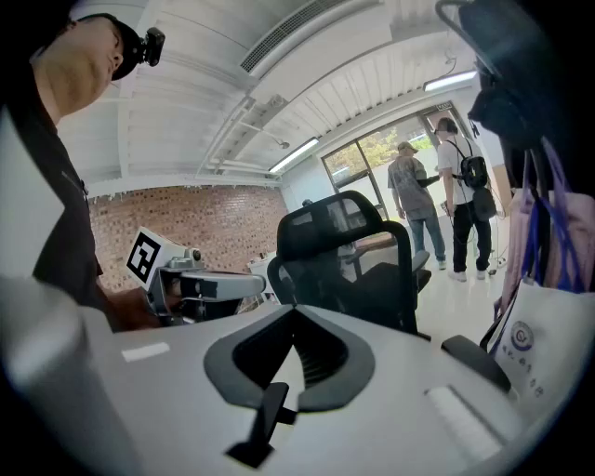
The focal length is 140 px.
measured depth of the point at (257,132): 6.2 ft.
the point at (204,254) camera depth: 7.1 ft.
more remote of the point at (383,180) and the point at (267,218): The point at (267,218).
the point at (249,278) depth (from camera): 0.6 ft.
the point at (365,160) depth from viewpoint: 9.2 ft.
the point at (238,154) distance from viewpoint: 7.3 ft.
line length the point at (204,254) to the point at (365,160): 12.6 ft.
